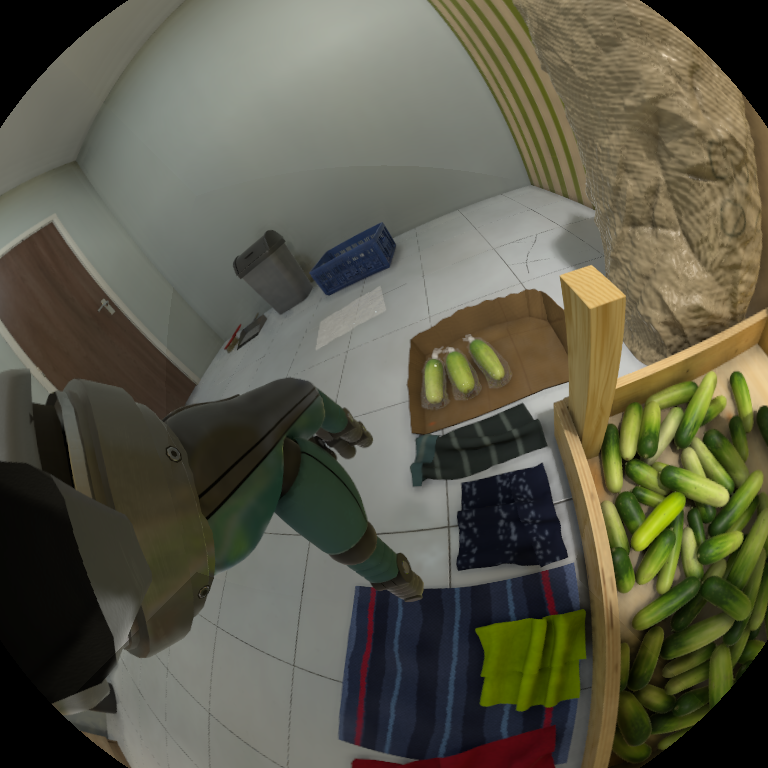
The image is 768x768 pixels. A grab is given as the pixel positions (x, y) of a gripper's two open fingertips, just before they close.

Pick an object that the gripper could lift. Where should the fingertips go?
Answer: [[450, 381], [475, 370]]

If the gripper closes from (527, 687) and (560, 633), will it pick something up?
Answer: No

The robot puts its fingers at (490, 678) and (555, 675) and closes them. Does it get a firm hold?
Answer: No

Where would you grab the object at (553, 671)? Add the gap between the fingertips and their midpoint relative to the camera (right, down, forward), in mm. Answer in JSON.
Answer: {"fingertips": [[515, 676], [571, 664]], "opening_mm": 76, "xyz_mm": [205, 368, 173]}

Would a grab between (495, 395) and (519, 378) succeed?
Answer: No

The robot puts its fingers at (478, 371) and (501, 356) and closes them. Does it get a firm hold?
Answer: Yes

